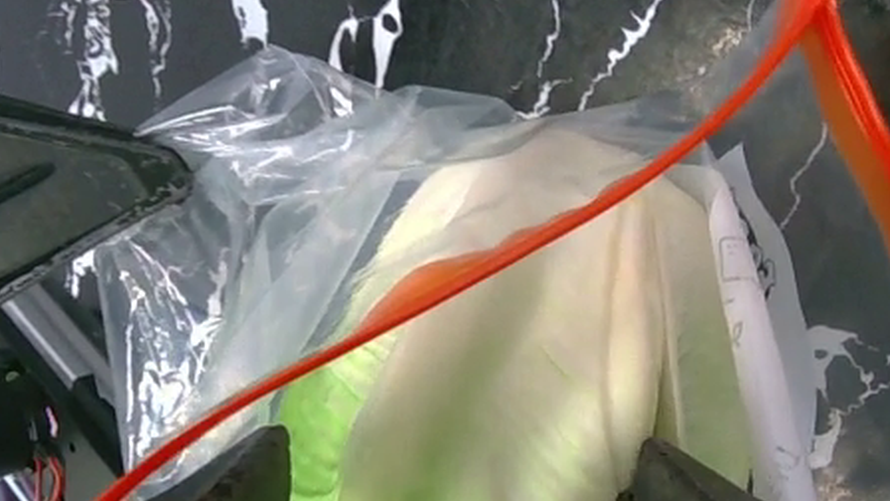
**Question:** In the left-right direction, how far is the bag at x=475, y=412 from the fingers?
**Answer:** 0.4 centimetres right

